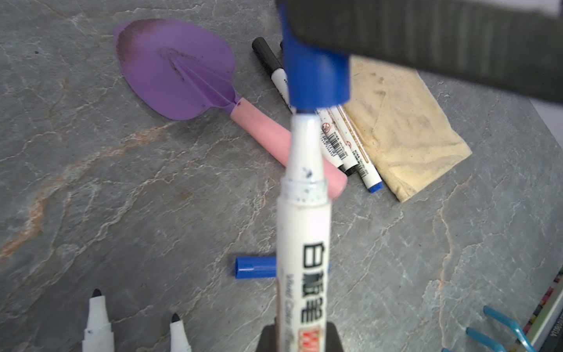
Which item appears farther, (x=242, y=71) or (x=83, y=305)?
(x=242, y=71)

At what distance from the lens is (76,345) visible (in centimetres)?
14.3

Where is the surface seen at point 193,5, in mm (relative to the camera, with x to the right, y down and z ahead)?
(-79, -144, 252)

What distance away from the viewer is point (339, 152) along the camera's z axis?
23.2 cm

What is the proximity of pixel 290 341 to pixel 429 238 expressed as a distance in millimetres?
226

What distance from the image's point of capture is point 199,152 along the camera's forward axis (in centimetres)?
20.3

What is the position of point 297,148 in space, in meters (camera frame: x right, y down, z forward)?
(0.004, -0.006, 0.061)

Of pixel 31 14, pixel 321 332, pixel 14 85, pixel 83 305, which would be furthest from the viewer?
pixel 31 14

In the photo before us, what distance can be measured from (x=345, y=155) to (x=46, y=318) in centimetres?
22.1

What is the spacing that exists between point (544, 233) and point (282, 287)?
1.311 feet

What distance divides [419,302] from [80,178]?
0.881ft

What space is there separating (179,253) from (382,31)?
0.171 metres

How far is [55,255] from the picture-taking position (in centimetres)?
15.5

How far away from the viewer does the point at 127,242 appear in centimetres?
16.8

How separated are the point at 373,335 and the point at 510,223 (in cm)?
22.4

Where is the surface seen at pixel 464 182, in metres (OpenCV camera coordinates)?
(0.206, 0.007, 0.287)

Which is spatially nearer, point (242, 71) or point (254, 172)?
point (254, 172)

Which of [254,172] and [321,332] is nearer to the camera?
[321,332]

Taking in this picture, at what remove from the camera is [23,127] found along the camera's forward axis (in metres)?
0.174

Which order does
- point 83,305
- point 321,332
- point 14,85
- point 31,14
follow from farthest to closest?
point 31,14 → point 14,85 → point 83,305 → point 321,332

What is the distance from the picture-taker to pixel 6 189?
0.525ft

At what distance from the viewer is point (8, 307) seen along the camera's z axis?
14.1cm

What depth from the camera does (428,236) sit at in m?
0.244
